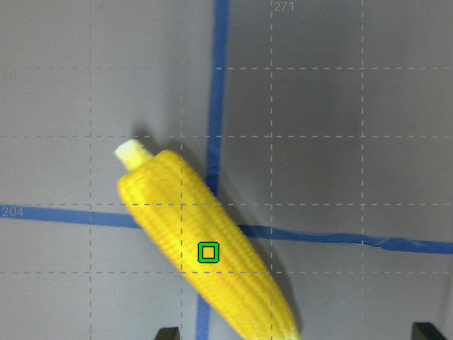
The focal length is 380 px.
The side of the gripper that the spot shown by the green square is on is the left.
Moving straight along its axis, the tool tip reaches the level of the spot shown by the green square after four inches.
